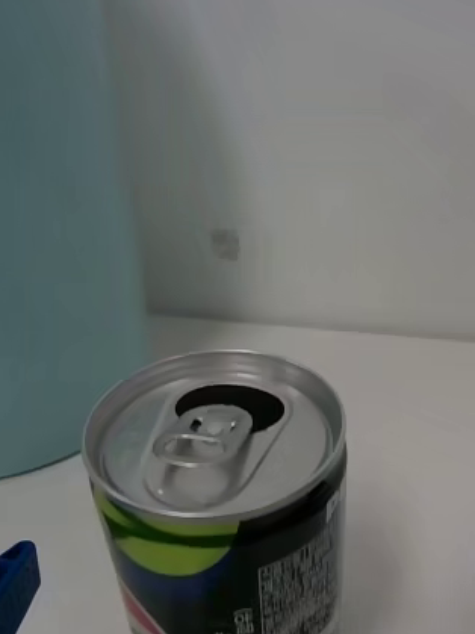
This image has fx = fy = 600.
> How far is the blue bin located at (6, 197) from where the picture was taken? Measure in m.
Close to 0.211 m.
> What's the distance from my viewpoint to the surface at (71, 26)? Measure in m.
Roughly 0.215 m from the viewpoint.
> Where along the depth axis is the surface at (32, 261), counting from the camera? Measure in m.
Its depth is about 0.224 m.
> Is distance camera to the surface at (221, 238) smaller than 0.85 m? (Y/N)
Y
